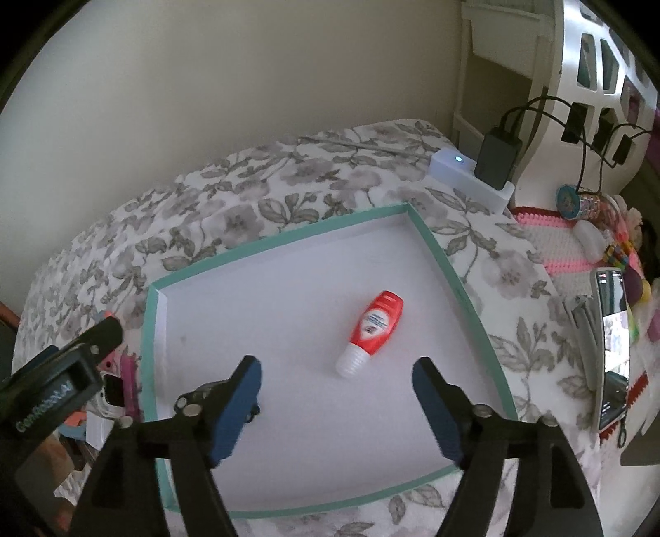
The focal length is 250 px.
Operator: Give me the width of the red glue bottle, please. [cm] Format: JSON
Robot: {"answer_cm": 2.6}
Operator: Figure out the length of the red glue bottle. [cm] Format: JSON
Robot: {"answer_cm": 7.7}
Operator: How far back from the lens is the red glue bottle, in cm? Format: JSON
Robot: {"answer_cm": 19.6}
